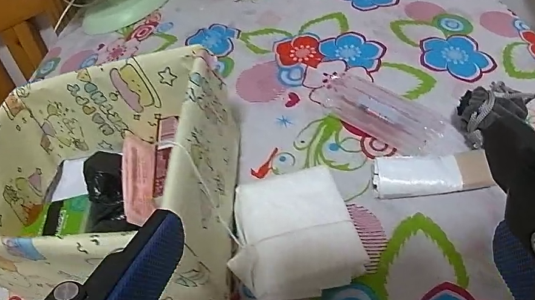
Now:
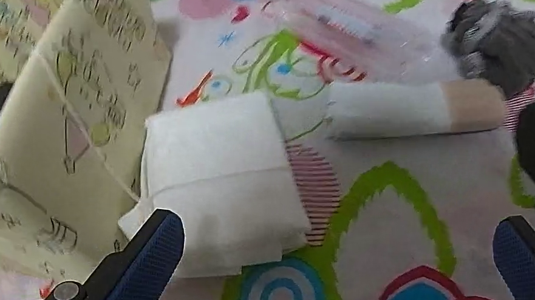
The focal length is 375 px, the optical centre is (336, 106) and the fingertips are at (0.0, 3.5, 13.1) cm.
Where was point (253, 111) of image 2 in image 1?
[321, 180]
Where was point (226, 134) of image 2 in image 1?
[304, 198]
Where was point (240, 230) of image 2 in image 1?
[318, 264]
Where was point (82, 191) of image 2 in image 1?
[210, 242]
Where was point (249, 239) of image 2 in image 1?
[325, 271]
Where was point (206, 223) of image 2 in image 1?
[294, 261]
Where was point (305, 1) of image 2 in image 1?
[345, 91]
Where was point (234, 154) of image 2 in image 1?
[311, 212]
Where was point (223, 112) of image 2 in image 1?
[300, 182]
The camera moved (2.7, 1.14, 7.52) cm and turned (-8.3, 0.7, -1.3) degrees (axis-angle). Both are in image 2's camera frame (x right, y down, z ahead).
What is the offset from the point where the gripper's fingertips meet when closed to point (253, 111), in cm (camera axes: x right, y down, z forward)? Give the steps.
Match in image 1: (321, 180)
Lens distortion: small
With the camera's turn undone = (321, 180) rotated by (8.3, -0.7, 1.3) degrees = (316, 124)
Shift in x = 316 - 253 = 63 px
Pixels from centre = 316 - 336 = -20 px
Depth = (focal length * move right - pixels from centre * move ahead) / shift = (375 * 2.7 - (-20) * 7.52) / 63 = (1012.5 - (-150.4)) / 63 = 1162.9 / 63 = 18.5 cm
Right of the camera = (x - centre x) * depth / focal length = (253 - 336) * 18.5 / 375 = -4.1 cm
Down from the camera = (y - centre y) * depth / focal length = (111 - 106) * 18.5 / 375 = 0.2 cm
From the fingertips = (right, down, depth) - fingertips = (-4.1, 0.2, 18.5) - (0.0, 3.5, 13.1) = (-4.1, -3.3, 5.4) cm
Between the fingers? no
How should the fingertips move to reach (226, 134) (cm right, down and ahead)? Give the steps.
Match in image 1: (304, 198)
Lens distortion: small
With the camera's turn undone = (304, 198) rotated by (8.3, -0.7, 1.3) degrees = (299, 141)
Shift in x = 299 - 226 = 73 px
Pixels from centre = 299 - 336 = -37 px
Depth = (focal length * move right - pixels from centre * move ahead) / shift = (375 * 2.7 - (-37) * 7.52) / 73 = (1012.5 - (-278.24)) / 73 = 1290.74 / 73 = 17.7 cm
Right of the camera ≈ -5.4 cm
Down from the camera ≈ 1.4 cm
From the fingertips = (right, down, depth) - fingertips = (-5.4, 1.4, 17.7) - (0.0, 3.5, 13.1) = (-5.4, -2.1, 4.6) cm
Between the fingers? no
